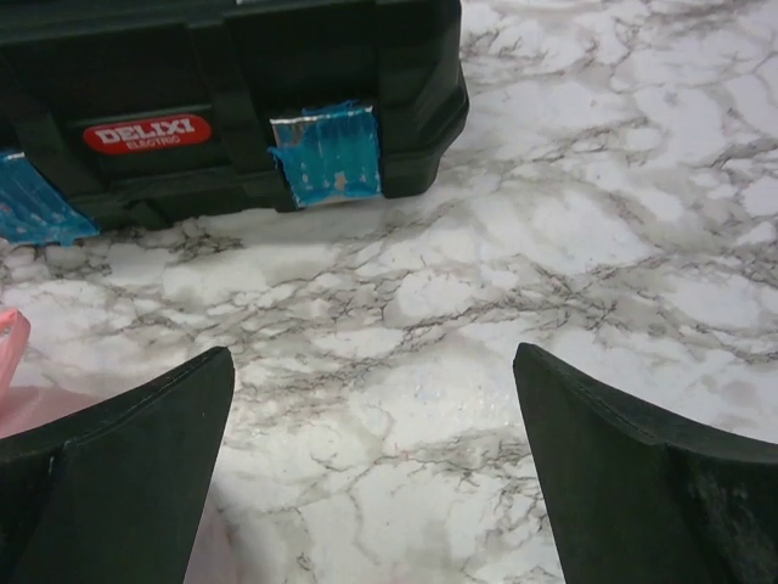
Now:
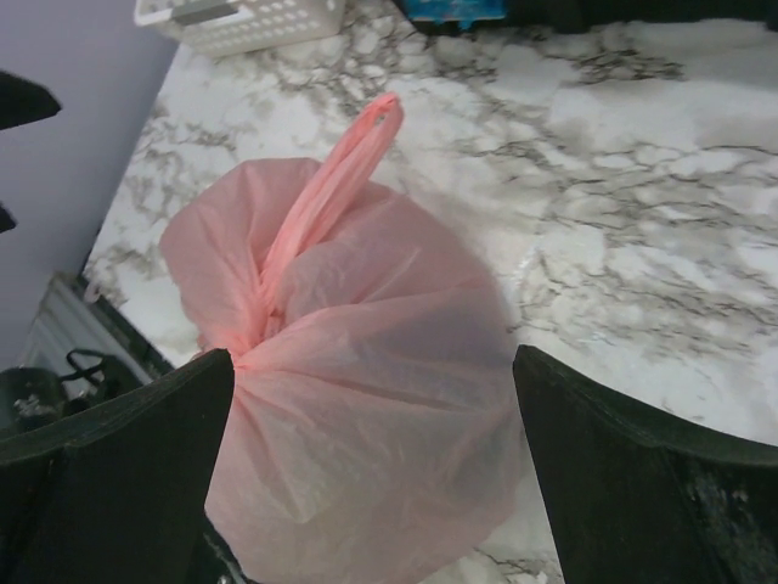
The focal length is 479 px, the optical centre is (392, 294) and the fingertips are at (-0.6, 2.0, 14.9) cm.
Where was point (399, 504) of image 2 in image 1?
out of view
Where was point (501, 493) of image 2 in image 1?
out of view
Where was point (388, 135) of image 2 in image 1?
[19, 343]
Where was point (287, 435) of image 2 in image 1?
out of view
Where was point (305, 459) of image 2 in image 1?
out of view
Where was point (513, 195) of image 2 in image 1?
[157, 354]
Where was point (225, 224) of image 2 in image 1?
out of view
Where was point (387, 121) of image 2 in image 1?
[13, 332]
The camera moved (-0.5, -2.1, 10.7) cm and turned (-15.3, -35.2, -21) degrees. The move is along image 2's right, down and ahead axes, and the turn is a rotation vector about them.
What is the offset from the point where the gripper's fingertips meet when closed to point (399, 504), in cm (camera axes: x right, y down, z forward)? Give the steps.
In image 1: out of view, so can't triangulate
Estimated depth ≈ 22.6 cm
Right of the camera = (x - centre x) * depth / focal length = (399 - 392) * 22.6 / 479 = 0.3 cm
Down from the camera = (y - centre y) * depth / focal length = (504 - 294) * 22.6 / 479 = 9.9 cm
From the fingertips = (right, down, depth) - fingertips = (0.3, 9.9, 22.6) - (-0.6, 2.0, 14.9) = (0.9, 7.9, 7.7) cm
Would the fingertips close on that exact spot? no
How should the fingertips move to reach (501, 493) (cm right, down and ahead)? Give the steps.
In image 1: out of view, so can't triangulate
Estimated depth ≈ 25.8 cm
Right of the camera = (x - centre x) * depth / focal length = (501 - 392) * 25.8 / 479 = 5.9 cm
Down from the camera = (y - centre y) * depth / focal length = (493 - 294) * 25.8 / 479 = 10.7 cm
From the fingertips = (right, down, depth) - fingertips = (5.9, 10.7, 25.8) - (-0.6, 2.0, 14.9) = (6.5, 8.7, 10.9) cm
Would the fingertips close on that exact spot? no
